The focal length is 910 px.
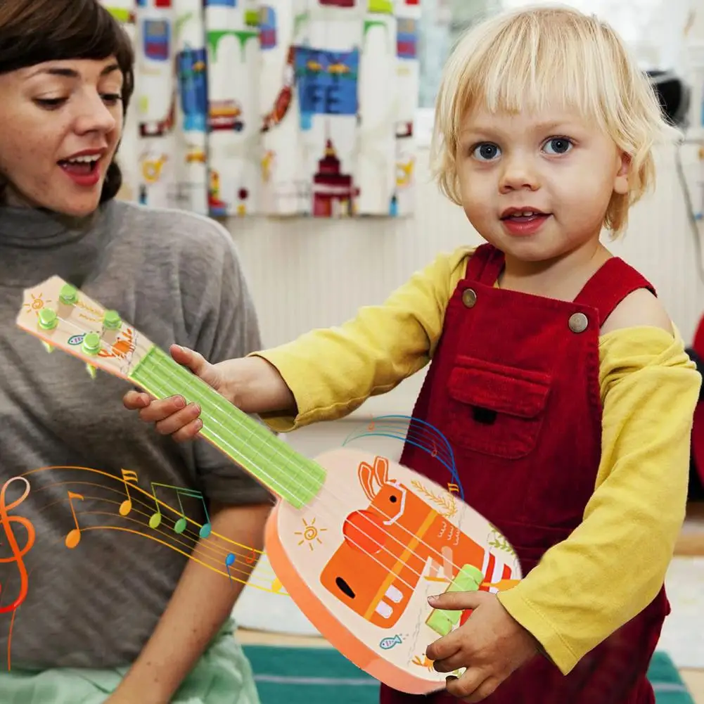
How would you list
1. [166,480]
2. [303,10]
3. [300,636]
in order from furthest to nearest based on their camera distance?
1. [303,10]
2. [300,636]
3. [166,480]

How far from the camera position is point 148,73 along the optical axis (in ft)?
6.56

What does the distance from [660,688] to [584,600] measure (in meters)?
0.94

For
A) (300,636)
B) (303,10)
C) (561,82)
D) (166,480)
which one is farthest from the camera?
(303,10)

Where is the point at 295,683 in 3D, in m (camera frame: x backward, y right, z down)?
(-1.32, -0.08, 0.48)

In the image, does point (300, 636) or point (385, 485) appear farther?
point (300, 636)

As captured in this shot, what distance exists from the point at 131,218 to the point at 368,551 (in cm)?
40

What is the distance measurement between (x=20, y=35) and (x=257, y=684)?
3.18 ft

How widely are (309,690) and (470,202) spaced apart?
36.9 inches

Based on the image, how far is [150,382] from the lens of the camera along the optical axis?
530 mm

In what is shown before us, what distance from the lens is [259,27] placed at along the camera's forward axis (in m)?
2.01

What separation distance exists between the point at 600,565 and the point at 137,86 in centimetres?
179

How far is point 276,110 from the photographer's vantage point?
2.02 m

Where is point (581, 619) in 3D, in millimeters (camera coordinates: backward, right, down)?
(-502, 127, 148)

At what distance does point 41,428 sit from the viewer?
0.71 m

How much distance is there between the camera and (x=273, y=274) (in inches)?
83.7

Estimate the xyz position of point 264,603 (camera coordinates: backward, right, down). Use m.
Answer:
(-1.48, -0.14, 0.41)

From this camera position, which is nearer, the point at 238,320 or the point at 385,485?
the point at 385,485

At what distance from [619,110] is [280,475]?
0.30m

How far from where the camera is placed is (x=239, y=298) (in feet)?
2.61

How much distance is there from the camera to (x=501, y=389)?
0.56 meters

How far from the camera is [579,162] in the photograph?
0.55 m

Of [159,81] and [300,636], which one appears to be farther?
[159,81]
